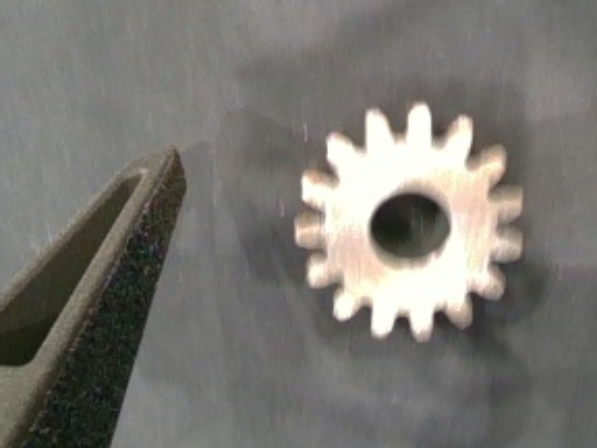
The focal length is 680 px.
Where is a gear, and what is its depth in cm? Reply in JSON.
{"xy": [411, 237], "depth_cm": 13.1}
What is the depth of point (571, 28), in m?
0.144
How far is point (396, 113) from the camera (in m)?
0.144
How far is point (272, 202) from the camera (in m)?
0.146
